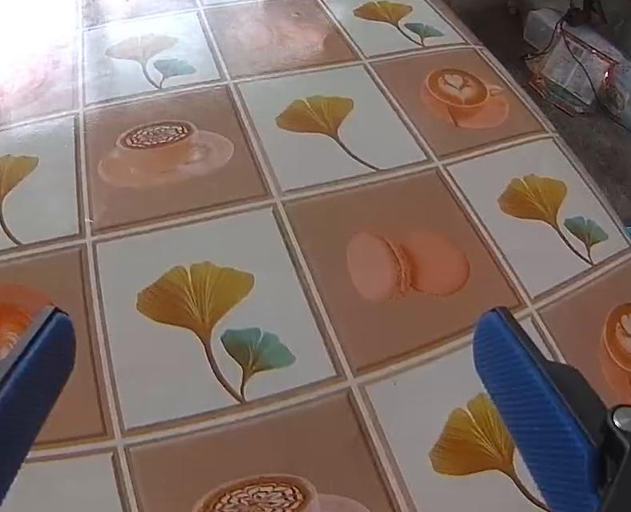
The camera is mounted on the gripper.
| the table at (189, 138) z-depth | 26.2 cm |
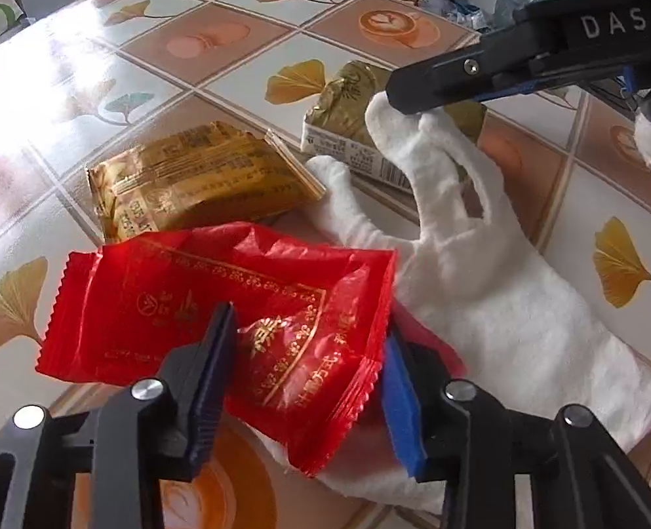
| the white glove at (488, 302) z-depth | 13.8 cm |
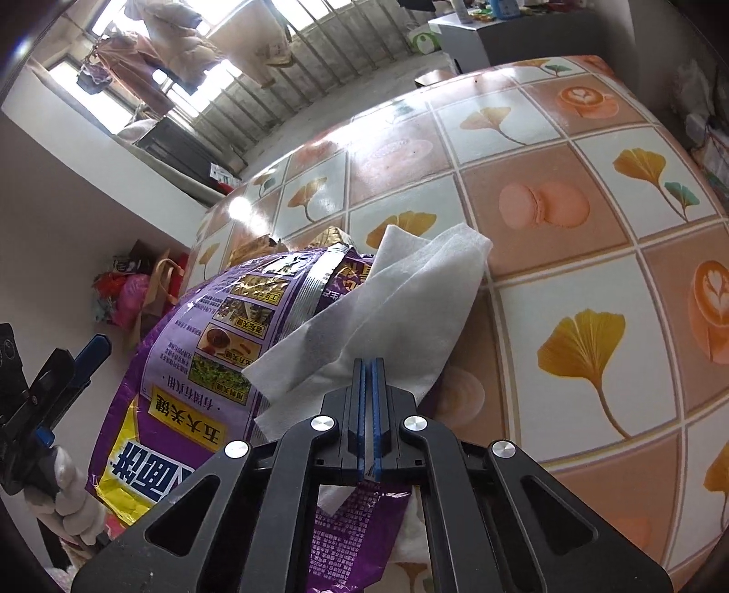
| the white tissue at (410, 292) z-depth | 13.7 cm |
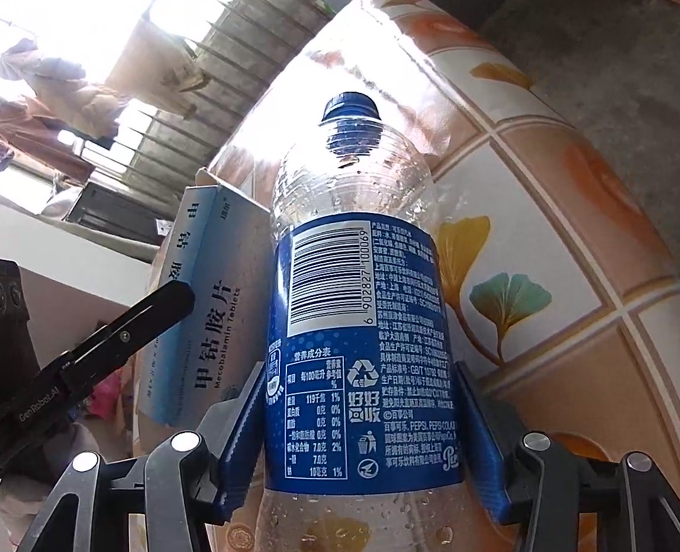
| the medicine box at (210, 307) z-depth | 17.6 cm |
